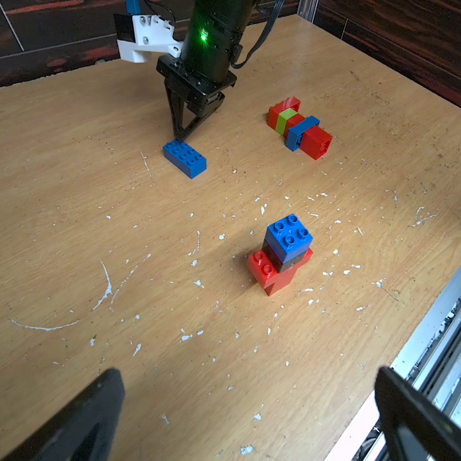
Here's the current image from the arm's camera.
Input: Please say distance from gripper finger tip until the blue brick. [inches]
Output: 13.2 inches
